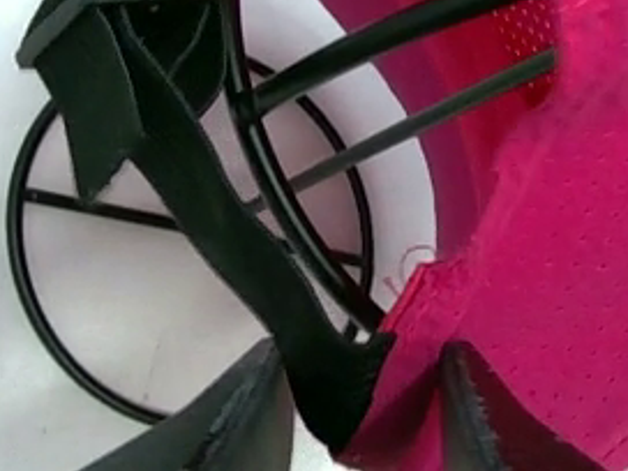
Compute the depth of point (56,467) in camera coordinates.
0.298 meters

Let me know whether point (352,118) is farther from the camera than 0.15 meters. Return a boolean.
true

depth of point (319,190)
0.368 meters

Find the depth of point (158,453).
0.096 meters

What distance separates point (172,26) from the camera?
0.143 meters

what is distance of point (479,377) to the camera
0.120 meters

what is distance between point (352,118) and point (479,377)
0.270 meters

